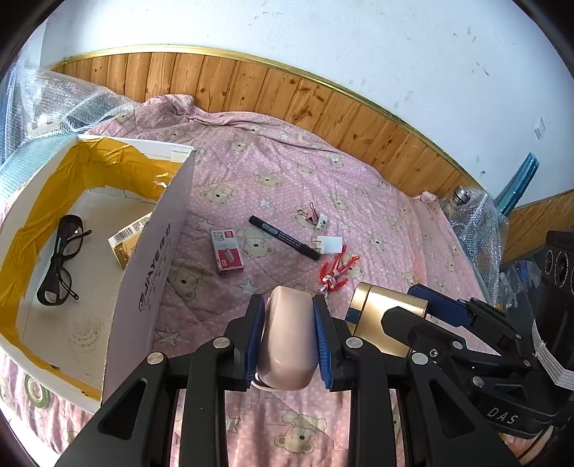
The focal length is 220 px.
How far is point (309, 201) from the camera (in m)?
0.473
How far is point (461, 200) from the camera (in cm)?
58.2
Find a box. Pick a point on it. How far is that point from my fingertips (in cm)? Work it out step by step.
Where the fingertips would meet: pixel (286, 301), depth ≈ 13.1 cm
Box: pixel (226, 247), depth ≈ 31.0 cm
Forward = object depth − fingertip depth = 31.0 − 13.1 = 17.9 cm
Right of the fingertips ≈ -8.7 cm
Down from the fingertips ≈ -3.0 cm
Straight-line distance = √(forward² + right² + down²) = √(17.9² + (-8.7)² + (-3.0)²) = 20.1 cm
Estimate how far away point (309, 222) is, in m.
0.432
